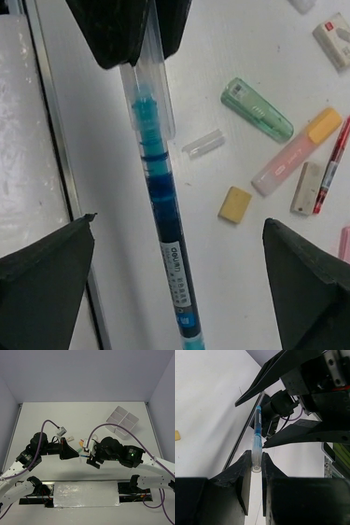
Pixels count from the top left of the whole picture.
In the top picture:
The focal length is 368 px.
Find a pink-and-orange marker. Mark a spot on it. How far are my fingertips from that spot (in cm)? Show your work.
Where the fingertips would meet: at (176, 227), depth ≈ 14.9 cm
Pink-and-orange marker: at (295, 151), depth ≈ 37.6 cm
Ahead = object depth - fingertip depth = 37.6 - 14.9 = 22.7 cm
Right of the fingertips ≈ 11.3 cm
Down from the fingertips ≈ -4.8 cm
Straight-line distance = √(ahead² + right² + down²) = √(22.7² + 11.3² + (-4.8)²) = 25.8 cm
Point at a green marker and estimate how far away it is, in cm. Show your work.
Pixel: (255, 109)
Edge pixels: (225, 86), (291, 136)
Apparent size = √((291 - 225)² + (136 - 86)²) = 83 px
Physical size ≈ 8.5 cm
Depth = focal length · physical size / apparent size = 368 · 8.5 / 83 = 37.7 cm
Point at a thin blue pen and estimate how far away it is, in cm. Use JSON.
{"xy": [164, 211], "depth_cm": 12.8}
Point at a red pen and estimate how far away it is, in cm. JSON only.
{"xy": [333, 164], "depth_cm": 38.6}
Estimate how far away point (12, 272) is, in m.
0.089
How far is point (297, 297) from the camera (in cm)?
10.0
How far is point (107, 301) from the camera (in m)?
0.353
